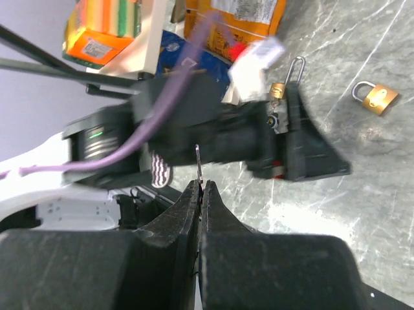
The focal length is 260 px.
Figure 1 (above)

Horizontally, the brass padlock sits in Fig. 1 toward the right.
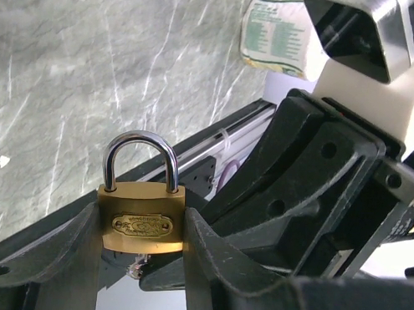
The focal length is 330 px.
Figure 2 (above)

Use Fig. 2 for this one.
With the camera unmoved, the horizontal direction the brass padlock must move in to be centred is right.
